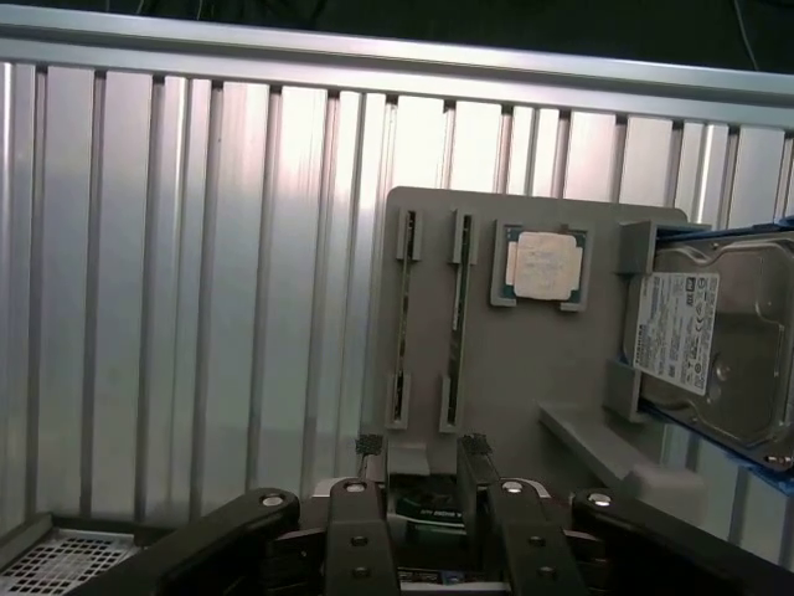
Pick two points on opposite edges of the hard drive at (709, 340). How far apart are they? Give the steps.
Actual size ≈ 10.6 cm
Edge pixels: (709, 232), (709, 437)
Size in pixels = 437 − 232 = 205 px
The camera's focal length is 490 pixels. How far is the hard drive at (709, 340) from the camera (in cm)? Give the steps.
Distance = focal length × actual size ÷ size in pixels = 490 × 10.6 ÷ 205 = 25.3 cm
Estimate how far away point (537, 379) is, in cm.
33.7
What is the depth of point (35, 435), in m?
0.343
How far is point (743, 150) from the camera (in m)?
0.338
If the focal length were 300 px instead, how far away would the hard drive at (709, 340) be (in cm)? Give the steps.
Distance = focal length × actual size ÷ size in pixels = 300 × 10.6 ÷ 205 = 15.5 cm
